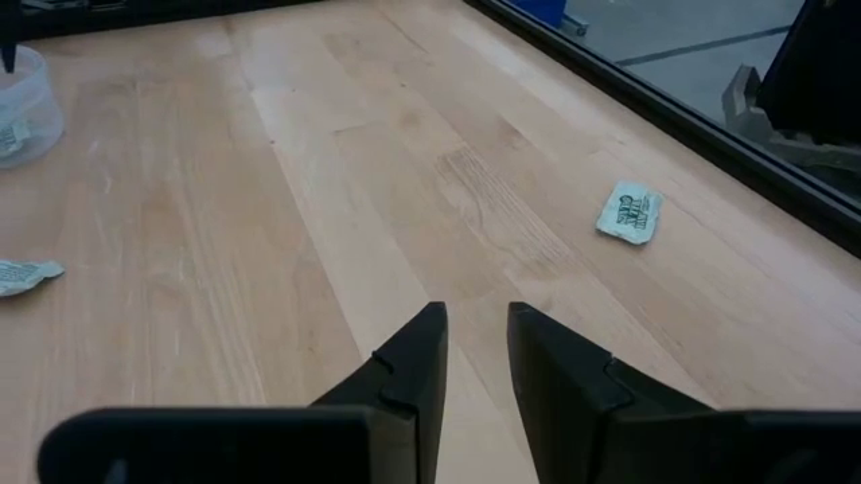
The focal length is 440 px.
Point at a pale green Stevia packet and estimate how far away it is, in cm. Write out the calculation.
Position in the image: (632, 209)
Opposite edges: (607, 203), (656, 221)
Size in pixels = √((656 - 607)² + (221 - 203)²) = 52 px
Physical size ≈ 3.3 cm
Distance = focal length × physical size / size in pixels = 440 × 3.3 / 52 = 27.9 cm
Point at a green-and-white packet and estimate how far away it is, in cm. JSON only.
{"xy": [22, 274], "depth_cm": 24.1}
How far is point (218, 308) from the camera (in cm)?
23.3
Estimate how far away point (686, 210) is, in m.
0.296
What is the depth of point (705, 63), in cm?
233.1
